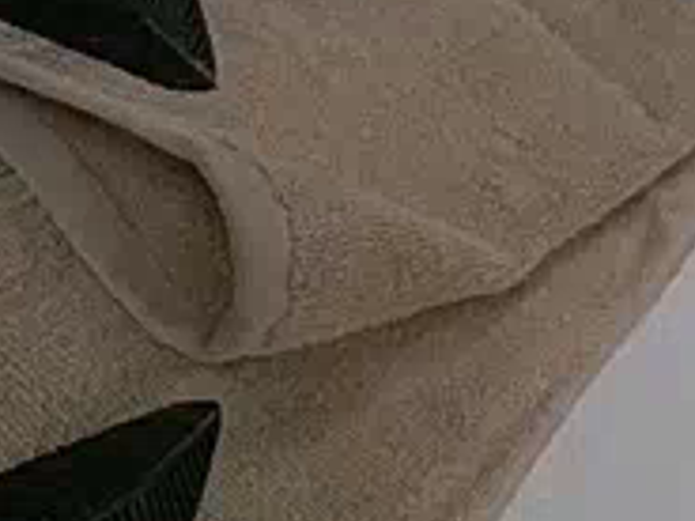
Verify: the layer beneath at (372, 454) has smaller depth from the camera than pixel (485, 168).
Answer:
Yes
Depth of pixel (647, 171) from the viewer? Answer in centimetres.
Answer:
Approximately 29.3 centimetres
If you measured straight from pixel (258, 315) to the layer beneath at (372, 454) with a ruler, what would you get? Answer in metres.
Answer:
Approximately 0.047 metres
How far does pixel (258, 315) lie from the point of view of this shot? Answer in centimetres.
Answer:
Approximately 21.5 centimetres
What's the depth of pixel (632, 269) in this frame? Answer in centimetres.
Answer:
Approximately 27.4 centimetres
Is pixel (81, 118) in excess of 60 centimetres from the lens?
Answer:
No
